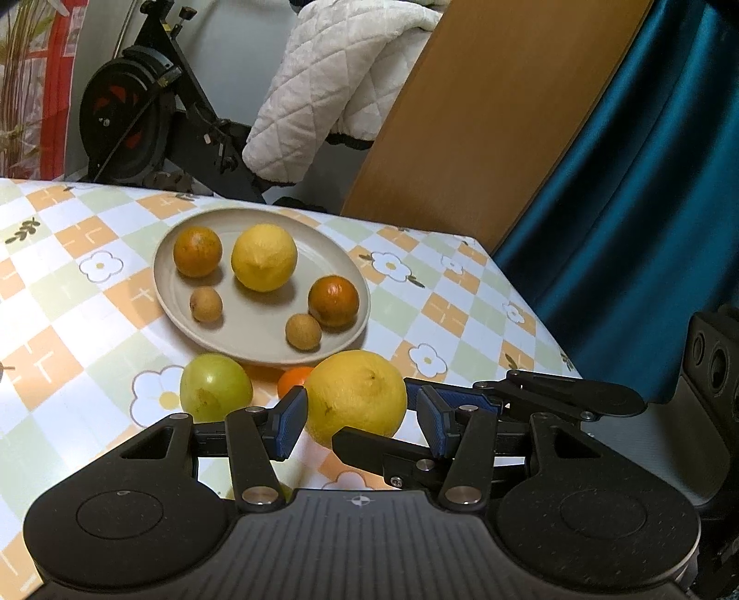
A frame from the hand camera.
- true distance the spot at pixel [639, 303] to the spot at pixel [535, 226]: 0.25 m
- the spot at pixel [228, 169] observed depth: 0.93 m
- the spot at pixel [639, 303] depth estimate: 0.45 m
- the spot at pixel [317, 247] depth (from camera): 0.36 m
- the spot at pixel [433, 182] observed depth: 0.60 m
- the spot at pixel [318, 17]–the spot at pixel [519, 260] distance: 0.70 m
